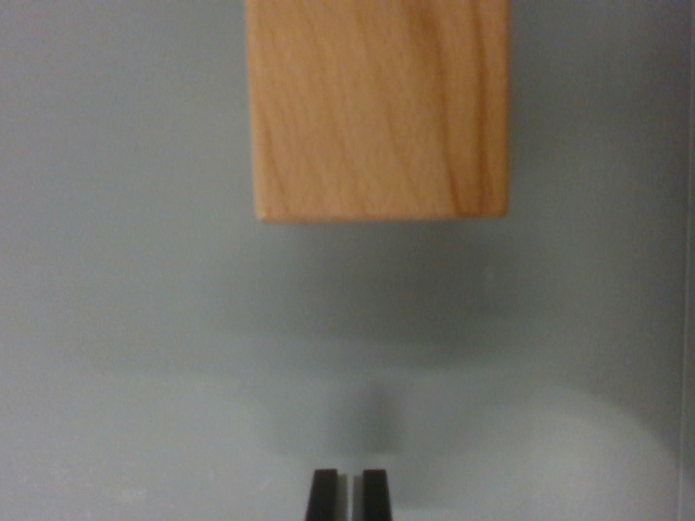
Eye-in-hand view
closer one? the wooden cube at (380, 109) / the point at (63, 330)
The wooden cube at (380, 109) is closest.
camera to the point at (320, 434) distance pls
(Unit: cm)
16.2 cm.
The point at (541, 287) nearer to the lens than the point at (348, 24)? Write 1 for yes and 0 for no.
0
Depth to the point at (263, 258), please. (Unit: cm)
Around 15.7 cm.
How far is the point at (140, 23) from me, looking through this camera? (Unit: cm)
About 15.1 cm from the camera.
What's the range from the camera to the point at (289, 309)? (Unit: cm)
Maybe 15.9 cm.
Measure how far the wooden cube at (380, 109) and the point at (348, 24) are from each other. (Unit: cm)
It's about 1.5 cm.
